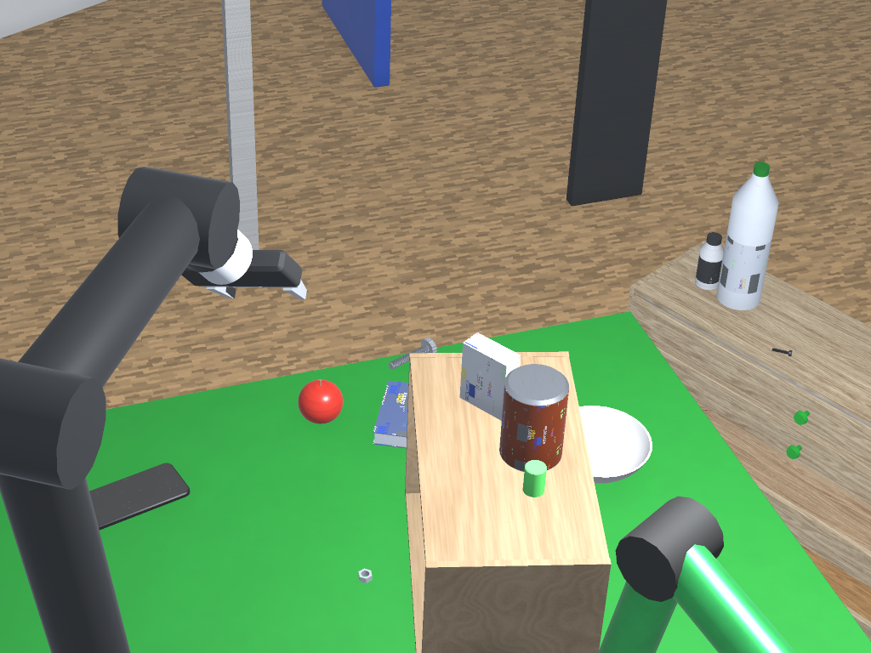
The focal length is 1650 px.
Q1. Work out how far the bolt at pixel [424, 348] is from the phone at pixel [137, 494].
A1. 1.6 ft

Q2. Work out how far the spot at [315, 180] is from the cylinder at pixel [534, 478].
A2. 8.8 ft

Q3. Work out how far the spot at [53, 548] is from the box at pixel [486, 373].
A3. 2.2 ft

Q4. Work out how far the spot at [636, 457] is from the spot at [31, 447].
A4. 3.7 ft

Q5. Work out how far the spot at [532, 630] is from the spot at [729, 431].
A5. 5.3 ft

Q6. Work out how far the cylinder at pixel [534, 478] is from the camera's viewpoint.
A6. 6.1 ft

